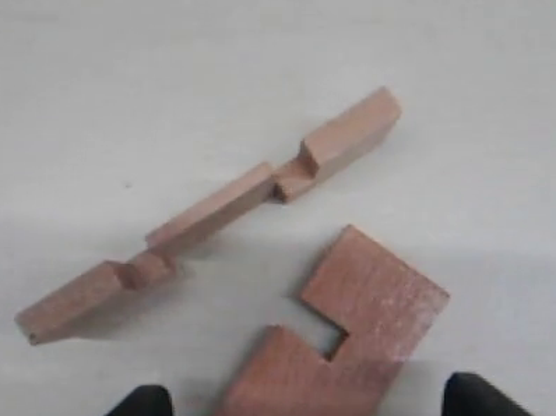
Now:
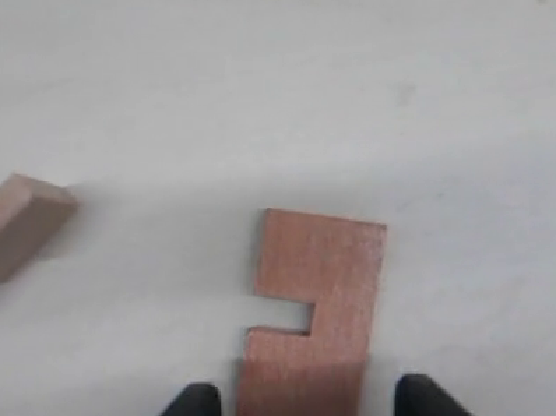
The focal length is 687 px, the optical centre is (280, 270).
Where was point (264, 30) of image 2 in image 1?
out of view
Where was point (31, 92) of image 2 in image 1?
[353, 27]
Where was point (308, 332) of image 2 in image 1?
moved
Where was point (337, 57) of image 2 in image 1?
out of view
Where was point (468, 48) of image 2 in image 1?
out of view
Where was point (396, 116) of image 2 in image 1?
out of view
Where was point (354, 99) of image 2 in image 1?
out of view
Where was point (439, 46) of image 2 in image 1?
out of view
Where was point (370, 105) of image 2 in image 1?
out of view
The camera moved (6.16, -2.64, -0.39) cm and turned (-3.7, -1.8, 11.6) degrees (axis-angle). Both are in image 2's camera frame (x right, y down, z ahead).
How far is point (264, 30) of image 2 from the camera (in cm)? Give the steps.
In image 1: out of view, so can't triangulate
Depth ≈ 14.9 cm
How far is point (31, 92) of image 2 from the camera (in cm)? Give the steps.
In image 1: (353, 27)
Lens distortion: small
Corrected for the turn = (353, 27) rotated by (3.7, 1.8, -11.6) degrees = (320, -37)
Disparity in x = 320 − 31 = 289 px
Pixels from centre = 320 − 280 = 40 px
Depth = (focal length × move right − pixels from centre × move ahead) ÷ disparity = (687 × 6.16 − 40 × (-0.39)) ÷ 289 = (4231.92 − (-15.6)) ÷ 289 = 4247.52 ÷ 289 = 14.7 cm
